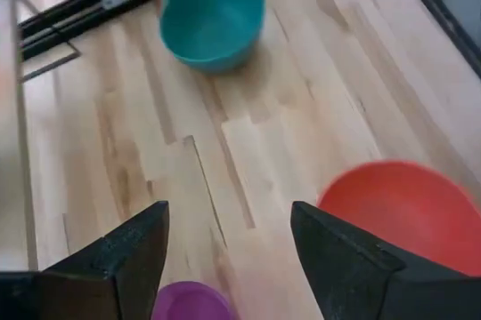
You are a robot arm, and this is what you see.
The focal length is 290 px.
Horizontal position check: is the blue bowl at (211,28) right or left of the red bowl at (391,196) in the image?

left

Is the red bowl at (391,196) to the left or right of the purple bowl at (189,300) in the image?

right

With respect to the image's vertical axis, is the blue bowl at (211,28) displaced down or up from the purple bowl at (189,300)?

up

quick one: in the image, would the blue bowl at (211,28) go down or up to get to the red bowl at (391,196)?

down

Is advancing the gripper 770 mm too little to take its fingertips up to the blue bowl at (211,28)? Return a boolean.

false

